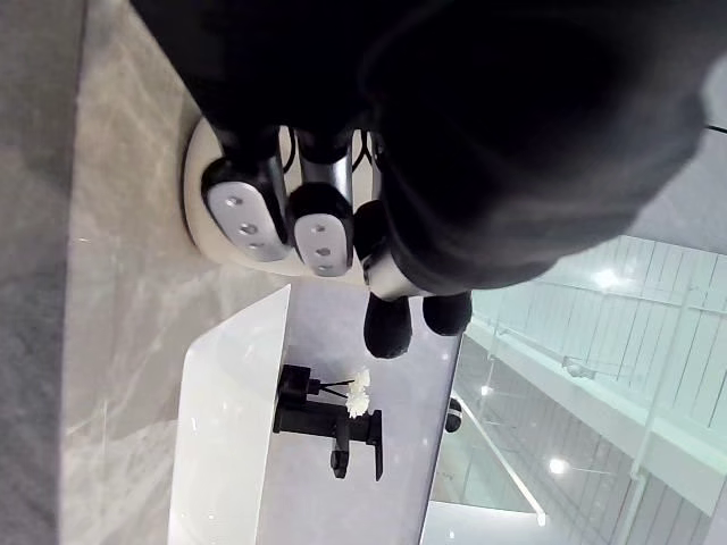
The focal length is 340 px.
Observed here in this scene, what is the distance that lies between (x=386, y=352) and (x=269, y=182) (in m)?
0.068

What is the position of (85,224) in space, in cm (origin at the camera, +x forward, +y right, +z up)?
(9.7, -8.2, 1.8)

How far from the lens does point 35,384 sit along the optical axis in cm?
9.9

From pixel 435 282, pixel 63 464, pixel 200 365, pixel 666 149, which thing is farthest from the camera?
pixel 200 365

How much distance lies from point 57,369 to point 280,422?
0.564 meters

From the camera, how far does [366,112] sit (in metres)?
0.069

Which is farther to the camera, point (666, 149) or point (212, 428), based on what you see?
point (212, 428)

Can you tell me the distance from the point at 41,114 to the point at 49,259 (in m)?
0.039

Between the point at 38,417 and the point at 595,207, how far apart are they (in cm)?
15.3

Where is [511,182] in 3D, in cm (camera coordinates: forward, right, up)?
(5.2, 2.1, 1.6)

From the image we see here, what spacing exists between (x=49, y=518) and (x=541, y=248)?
16.3 centimetres

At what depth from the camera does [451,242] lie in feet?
0.208

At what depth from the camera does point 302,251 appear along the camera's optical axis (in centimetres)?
10.8

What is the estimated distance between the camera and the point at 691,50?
0.128 ft

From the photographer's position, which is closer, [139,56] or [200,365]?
[139,56]

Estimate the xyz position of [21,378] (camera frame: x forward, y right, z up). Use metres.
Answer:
(0.098, -0.103, -0.027)

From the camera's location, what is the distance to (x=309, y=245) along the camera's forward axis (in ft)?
0.345

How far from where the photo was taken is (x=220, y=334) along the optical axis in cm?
22.7

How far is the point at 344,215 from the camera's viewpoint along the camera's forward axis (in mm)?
94

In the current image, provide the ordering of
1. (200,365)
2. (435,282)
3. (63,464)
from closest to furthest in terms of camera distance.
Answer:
1. (435,282)
2. (63,464)
3. (200,365)

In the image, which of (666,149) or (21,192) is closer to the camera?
(666,149)

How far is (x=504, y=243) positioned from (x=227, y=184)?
0.225ft

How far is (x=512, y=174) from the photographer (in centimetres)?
5.1
